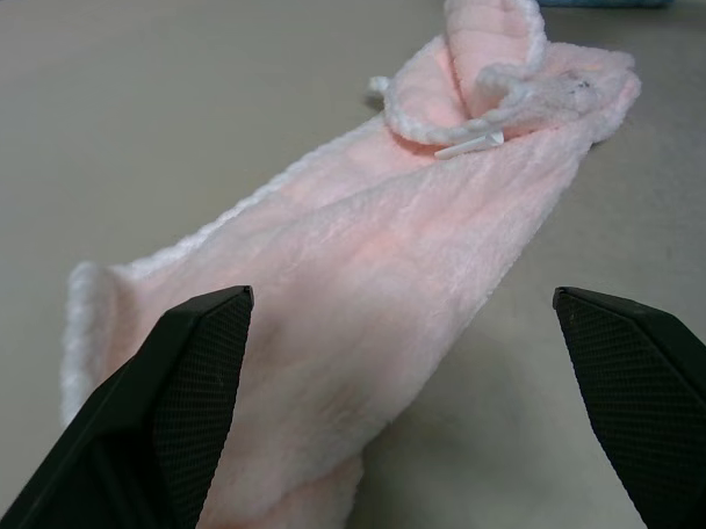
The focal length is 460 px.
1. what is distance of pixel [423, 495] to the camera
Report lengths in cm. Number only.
13.1
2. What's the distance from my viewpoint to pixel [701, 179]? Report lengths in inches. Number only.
8.7
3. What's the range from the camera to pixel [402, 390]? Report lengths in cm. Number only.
13.9
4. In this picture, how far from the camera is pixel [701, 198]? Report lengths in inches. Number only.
8.3
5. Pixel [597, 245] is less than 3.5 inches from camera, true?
No
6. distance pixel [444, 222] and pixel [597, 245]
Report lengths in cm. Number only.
7.4
